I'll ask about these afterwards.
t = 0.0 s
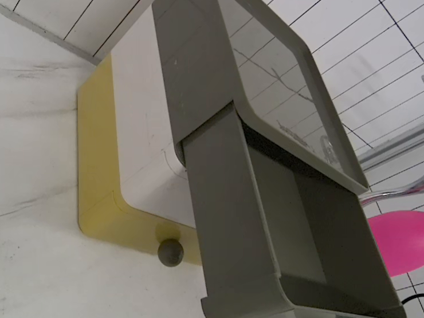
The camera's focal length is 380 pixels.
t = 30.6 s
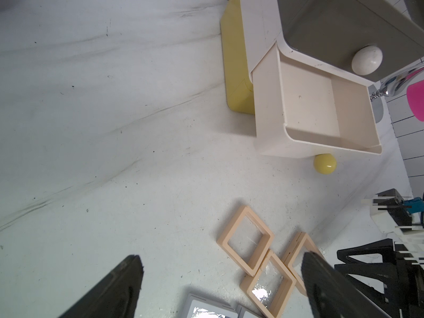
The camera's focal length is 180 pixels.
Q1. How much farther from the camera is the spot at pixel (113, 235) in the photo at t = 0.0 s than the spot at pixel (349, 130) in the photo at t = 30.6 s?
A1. 0.099 m

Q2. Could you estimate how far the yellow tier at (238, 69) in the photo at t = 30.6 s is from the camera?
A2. 0.292 m

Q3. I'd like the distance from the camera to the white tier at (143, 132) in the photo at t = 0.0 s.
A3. 0.344 m

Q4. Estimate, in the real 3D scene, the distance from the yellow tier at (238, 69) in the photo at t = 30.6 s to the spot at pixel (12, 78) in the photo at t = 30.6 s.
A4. 0.287 m

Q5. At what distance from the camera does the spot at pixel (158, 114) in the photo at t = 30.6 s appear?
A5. 0.271 m

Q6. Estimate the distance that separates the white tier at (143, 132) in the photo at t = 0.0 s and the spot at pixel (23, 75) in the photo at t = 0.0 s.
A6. 0.183 m

